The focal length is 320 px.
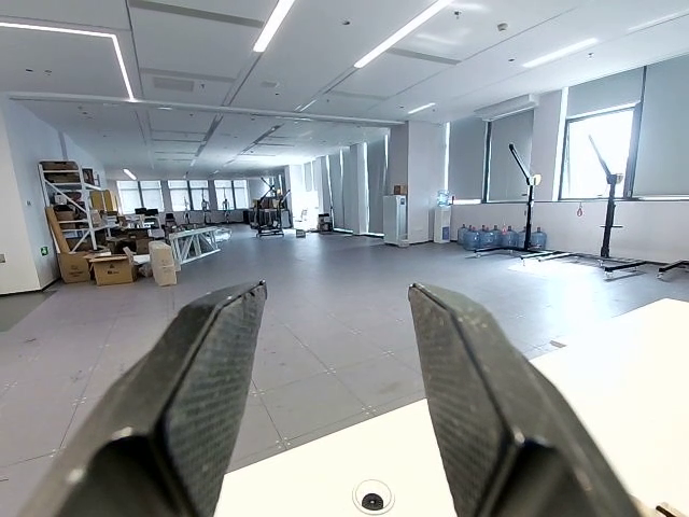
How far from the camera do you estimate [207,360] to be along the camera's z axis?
65 mm

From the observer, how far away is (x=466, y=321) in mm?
69

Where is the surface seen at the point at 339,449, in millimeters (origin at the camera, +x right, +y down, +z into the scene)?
(-6, 272, 510)

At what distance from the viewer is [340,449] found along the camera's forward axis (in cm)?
51.0

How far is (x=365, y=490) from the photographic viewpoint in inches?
17.63

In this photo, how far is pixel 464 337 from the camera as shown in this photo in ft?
0.219

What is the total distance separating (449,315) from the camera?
72 mm

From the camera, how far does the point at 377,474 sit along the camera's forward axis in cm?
46.9

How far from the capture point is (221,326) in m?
0.071

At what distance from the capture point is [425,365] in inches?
3.39

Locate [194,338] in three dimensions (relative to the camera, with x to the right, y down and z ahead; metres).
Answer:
(-0.030, 0.013, 0.065)
